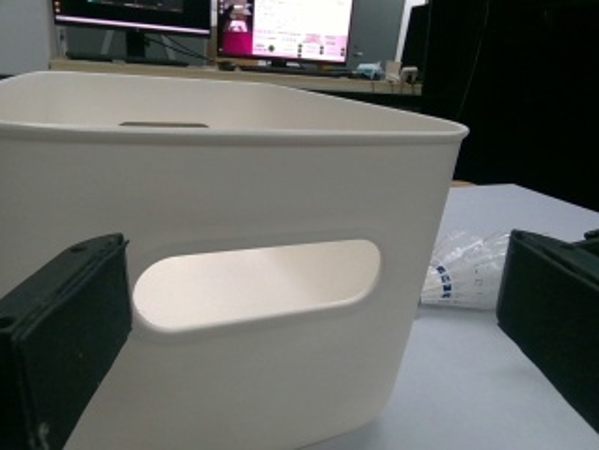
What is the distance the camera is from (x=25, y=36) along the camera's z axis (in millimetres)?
1115

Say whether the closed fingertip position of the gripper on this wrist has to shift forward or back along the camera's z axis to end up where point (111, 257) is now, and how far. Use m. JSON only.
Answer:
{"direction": "back", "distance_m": 0.034}

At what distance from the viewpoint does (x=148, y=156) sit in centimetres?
10.1

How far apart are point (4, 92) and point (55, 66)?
1.240 meters

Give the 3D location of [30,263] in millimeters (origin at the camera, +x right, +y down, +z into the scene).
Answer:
(-72, 10, 103)

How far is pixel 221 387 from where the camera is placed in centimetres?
14.4

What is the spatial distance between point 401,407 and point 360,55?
3.327 metres

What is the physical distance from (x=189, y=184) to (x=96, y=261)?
3.8cm

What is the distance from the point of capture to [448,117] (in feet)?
5.017

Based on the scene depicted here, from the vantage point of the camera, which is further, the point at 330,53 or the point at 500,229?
the point at 330,53

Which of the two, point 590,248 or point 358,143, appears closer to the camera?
point 358,143

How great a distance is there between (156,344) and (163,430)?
40 millimetres

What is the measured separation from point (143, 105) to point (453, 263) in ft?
0.903

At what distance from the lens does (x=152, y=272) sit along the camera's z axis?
32.2cm

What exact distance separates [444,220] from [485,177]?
1211 millimetres

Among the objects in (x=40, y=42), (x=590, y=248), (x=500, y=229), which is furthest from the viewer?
(x=40, y=42)

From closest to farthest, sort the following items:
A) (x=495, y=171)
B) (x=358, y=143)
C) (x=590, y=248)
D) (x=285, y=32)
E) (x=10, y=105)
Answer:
1. (x=358, y=143)
2. (x=10, y=105)
3. (x=590, y=248)
4. (x=495, y=171)
5. (x=285, y=32)

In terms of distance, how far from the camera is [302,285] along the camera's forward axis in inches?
11.89

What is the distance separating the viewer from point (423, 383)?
0.790 ft

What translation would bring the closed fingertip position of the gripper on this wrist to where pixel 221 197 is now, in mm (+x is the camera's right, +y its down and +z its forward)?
(-24, -15, 0)

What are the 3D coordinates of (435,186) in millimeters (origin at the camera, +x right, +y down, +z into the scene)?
(49, -14, 152)

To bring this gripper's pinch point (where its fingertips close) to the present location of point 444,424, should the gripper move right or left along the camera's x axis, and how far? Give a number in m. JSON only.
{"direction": "right", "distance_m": 0.073}

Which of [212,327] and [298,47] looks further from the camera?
[298,47]

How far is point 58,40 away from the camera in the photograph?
4.841 ft

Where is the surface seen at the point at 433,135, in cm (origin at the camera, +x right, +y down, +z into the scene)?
(4.5, -3.0, 14.0)

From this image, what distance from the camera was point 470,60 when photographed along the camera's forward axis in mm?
1446

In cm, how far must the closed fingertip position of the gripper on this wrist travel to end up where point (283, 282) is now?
20.9
